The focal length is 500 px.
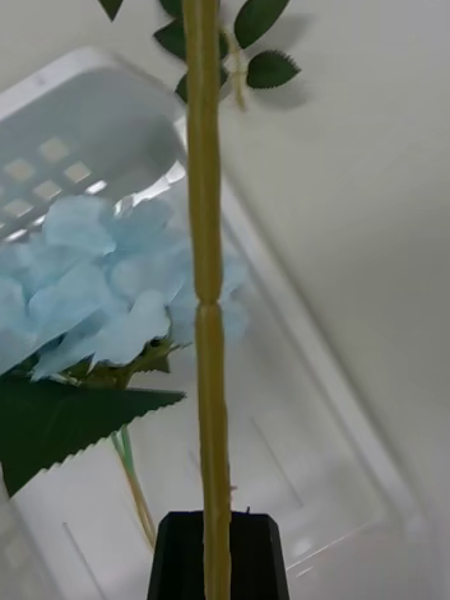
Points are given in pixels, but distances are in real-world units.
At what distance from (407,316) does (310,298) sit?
0.236ft

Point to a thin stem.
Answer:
[205,254]

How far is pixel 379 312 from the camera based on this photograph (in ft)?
1.21

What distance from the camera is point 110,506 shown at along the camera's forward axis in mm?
367

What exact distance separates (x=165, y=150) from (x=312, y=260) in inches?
5.36

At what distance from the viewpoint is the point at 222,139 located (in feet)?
1.24

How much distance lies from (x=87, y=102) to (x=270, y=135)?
0.480 ft

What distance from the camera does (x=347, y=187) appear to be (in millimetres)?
372

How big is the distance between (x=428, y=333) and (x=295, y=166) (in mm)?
158

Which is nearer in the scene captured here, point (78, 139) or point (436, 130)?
point (78, 139)

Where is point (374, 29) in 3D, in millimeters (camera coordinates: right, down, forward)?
(115, -208, 373)

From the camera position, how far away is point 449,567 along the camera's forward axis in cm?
36.4

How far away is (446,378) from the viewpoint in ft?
1.20

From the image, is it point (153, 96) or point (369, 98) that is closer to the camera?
point (153, 96)

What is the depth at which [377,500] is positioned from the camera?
1.163ft

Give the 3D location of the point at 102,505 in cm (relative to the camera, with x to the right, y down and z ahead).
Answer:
(-8.9, 14.9, 36.7)

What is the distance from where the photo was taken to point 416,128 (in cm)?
37.0

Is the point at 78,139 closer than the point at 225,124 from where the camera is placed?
Yes
